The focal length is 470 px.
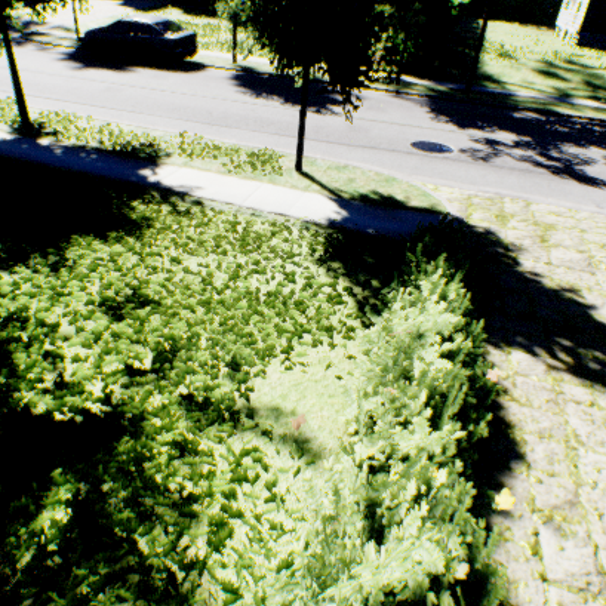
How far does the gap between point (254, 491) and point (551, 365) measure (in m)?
3.57

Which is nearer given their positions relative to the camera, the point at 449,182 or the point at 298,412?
the point at 298,412

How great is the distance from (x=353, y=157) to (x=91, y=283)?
7.31 metres

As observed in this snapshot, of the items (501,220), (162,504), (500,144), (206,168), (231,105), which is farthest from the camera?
(231,105)

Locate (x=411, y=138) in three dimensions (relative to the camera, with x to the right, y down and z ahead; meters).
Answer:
(2.92, -4.48, 12.54)

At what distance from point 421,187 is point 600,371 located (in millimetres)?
5318

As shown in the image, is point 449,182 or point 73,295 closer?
point 73,295

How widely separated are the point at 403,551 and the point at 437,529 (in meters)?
0.27

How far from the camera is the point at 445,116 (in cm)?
1495

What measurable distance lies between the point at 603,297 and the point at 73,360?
6.73 metres

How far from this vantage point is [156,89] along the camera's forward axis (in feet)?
49.3

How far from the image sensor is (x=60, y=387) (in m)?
3.75

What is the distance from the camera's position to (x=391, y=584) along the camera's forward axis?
8.38 ft

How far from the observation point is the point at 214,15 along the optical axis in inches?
1132

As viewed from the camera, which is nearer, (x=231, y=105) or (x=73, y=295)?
(x=73, y=295)

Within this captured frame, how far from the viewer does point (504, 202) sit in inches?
365

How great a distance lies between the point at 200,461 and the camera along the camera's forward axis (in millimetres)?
3371

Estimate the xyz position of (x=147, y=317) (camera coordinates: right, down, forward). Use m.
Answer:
(-1.55, 0.13, 4.72)

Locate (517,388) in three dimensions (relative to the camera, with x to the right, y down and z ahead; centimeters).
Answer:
(208, 81, 472)

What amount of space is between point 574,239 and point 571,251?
48 centimetres

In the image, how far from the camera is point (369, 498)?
9.65 feet

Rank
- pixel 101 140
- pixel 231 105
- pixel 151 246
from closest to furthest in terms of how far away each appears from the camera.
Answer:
pixel 151 246 < pixel 101 140 < pixel 231 105

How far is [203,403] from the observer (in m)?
3.86
